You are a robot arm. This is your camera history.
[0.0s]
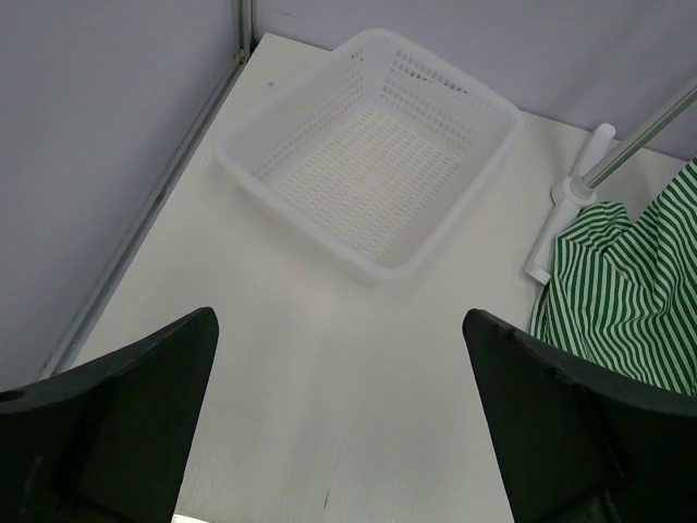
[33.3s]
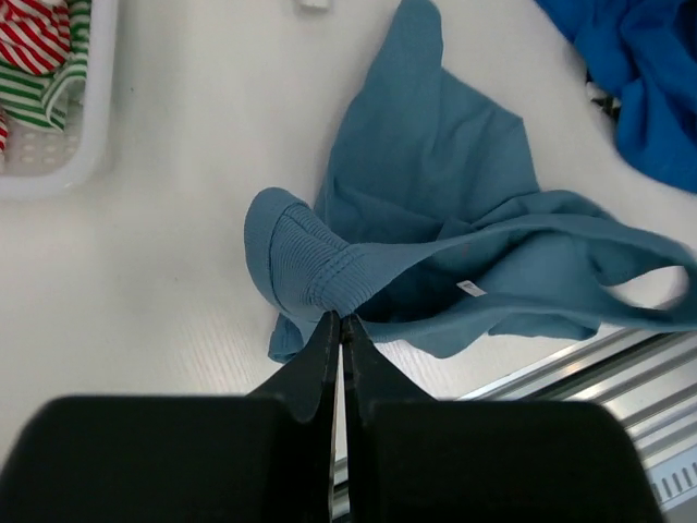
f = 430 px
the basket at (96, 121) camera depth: 0.241m.
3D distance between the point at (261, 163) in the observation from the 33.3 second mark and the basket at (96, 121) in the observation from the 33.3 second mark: 0.133m.
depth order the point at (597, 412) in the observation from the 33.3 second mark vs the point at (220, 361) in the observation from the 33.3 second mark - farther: The point at (220, 361) in the observation from the 33.3 second mark.
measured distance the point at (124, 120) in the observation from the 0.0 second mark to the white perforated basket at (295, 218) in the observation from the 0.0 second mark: 0.233m.
